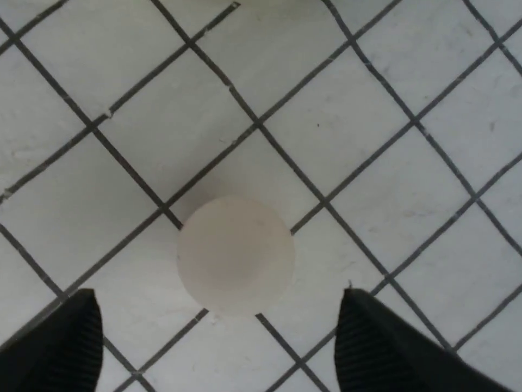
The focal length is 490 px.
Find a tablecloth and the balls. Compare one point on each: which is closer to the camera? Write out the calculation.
Tablecloth: at (349, 81), depth ≈ 18.9 cm
Balls: at (236, 256), depth ≈ 15.3 cm
Compare the depths: 15.3 < 18.9
Closer to the camera: balls
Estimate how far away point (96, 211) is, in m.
0.178
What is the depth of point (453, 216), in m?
0.194
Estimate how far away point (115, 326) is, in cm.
17.9
